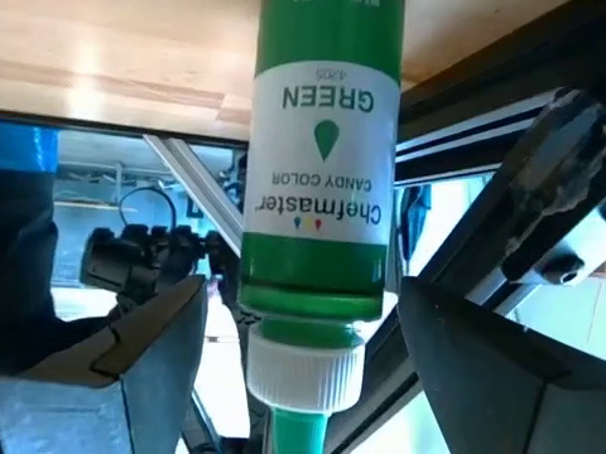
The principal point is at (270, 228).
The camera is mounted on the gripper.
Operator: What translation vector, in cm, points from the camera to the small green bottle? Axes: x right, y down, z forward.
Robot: (1.0, -0.6, 8.4)
